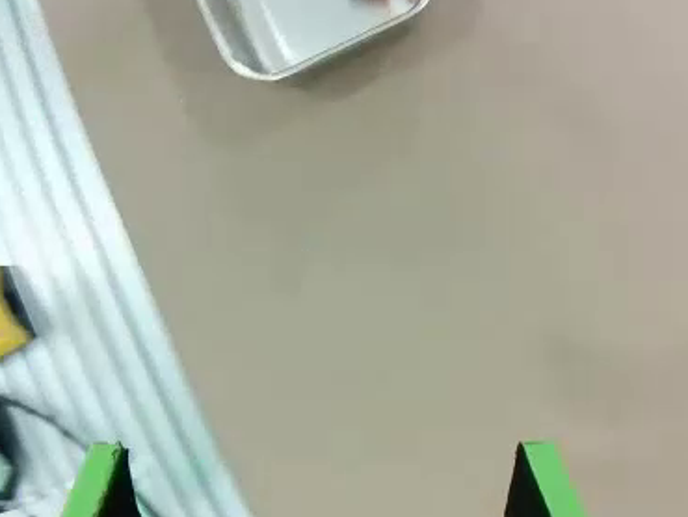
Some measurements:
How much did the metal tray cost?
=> Can't tell from the photo.
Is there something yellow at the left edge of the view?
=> Yes, part of a yellow object shows at the left edge.
Would the table @ <612, 151> be farther from the viewpoint than pixel <23, 110>? (yes/no)
=> No.
Range to pixel <212, 372>?
=> Roughly 43 centimetres.
Looking at this photo, what's the depth of pixel <15, 317>?
=> Roughly 58 centimetres.
Measure the straight-line distance from pixel <212, 372> to the table @ <612, 151>.
=> Roughly 29 centimetres.
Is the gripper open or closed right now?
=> The gripper is open, with its two fingers far apart.
